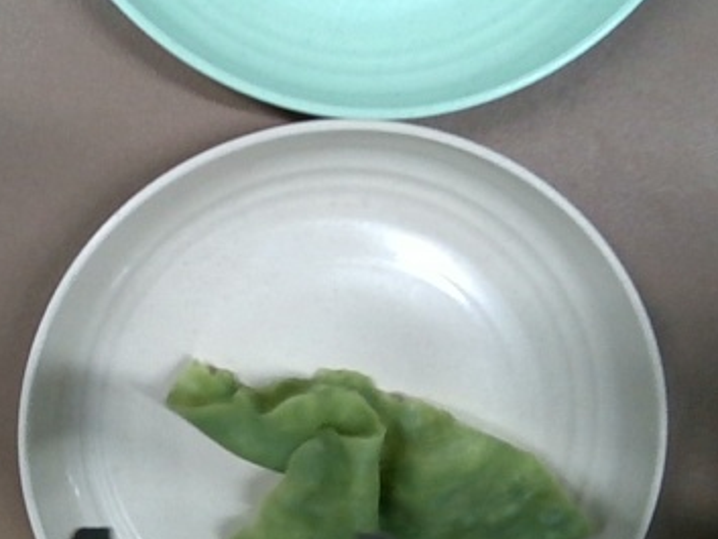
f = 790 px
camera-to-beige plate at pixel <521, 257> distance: 25 cm
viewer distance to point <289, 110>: 25 cm
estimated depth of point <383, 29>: 24 cm
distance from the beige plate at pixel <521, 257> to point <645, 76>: 7 cm
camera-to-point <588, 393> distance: 25 cm
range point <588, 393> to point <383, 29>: 13 cm
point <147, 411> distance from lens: 25 cm
